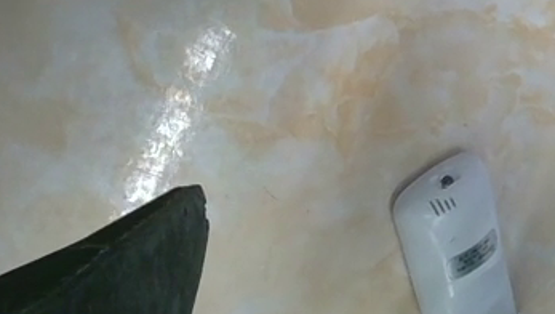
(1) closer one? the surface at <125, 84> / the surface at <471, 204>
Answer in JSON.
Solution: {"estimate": "surface at <125, 84>"}
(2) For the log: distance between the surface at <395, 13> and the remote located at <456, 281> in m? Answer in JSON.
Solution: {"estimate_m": 0.113}
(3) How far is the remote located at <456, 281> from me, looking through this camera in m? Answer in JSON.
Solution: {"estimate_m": 0.281}
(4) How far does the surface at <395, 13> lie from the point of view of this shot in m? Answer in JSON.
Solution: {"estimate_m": 0.247}
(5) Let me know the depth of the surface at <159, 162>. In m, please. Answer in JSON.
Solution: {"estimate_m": 0.223}
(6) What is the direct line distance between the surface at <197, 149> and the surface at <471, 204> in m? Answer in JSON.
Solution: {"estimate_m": 0.112}
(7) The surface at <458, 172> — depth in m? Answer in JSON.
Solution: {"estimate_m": 0.271}
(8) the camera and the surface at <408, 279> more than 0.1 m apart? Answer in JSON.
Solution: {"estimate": true}
